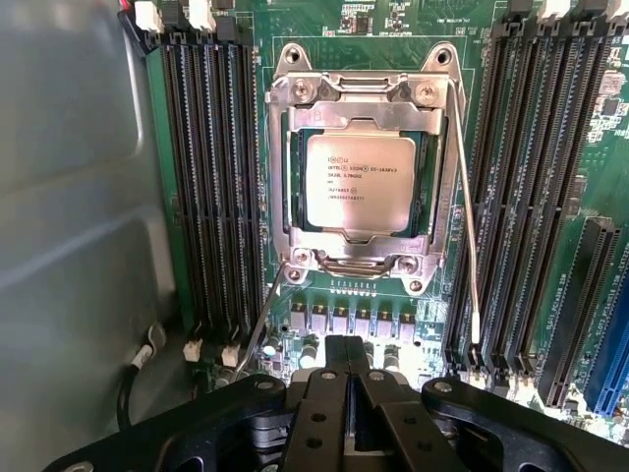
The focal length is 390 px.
Determine whether the cpu is narrower than 20 mm. Answer: No
What depth does the camera see the socket at? Answer: Roughly 171 mm
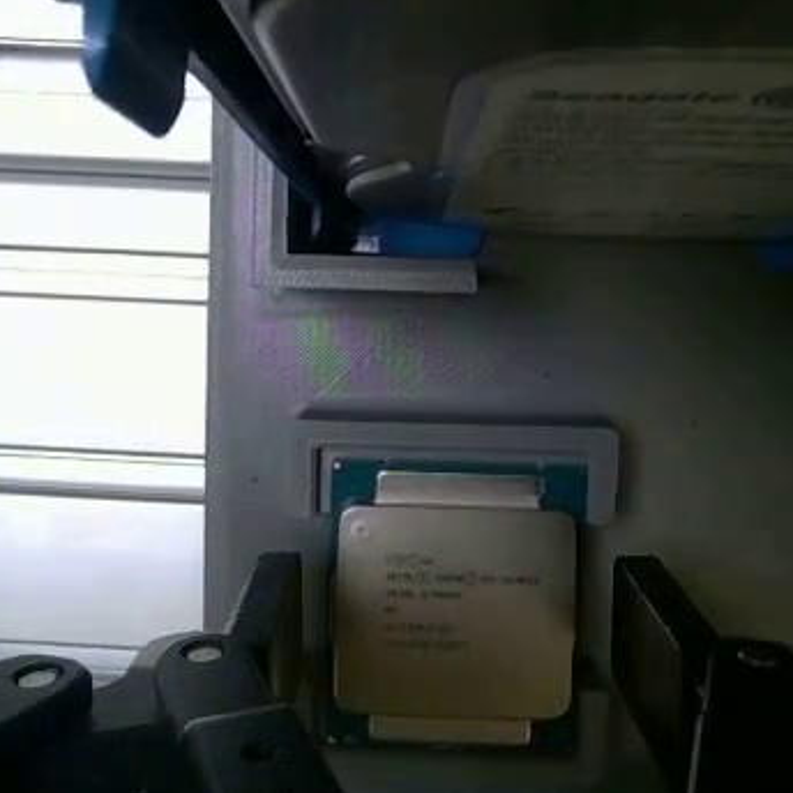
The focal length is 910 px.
What depth does the camera see the cpu at? Answer: Roughly 153 mm
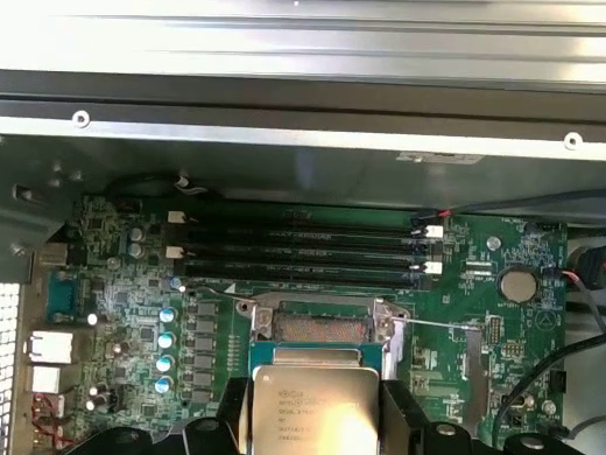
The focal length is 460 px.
What depth does the camera see the round coin battery at? Answer: Roughly 272 mm
